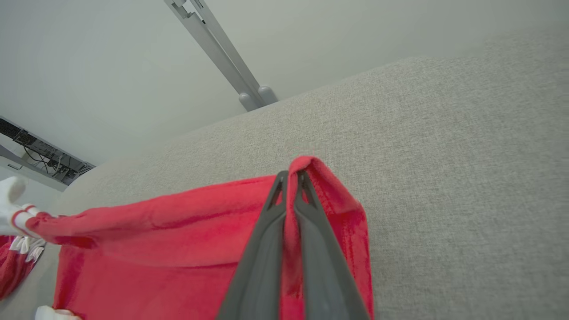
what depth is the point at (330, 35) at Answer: 50.9 cm
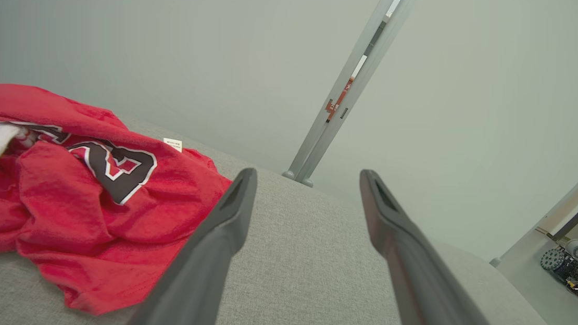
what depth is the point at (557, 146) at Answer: 82.0 cm
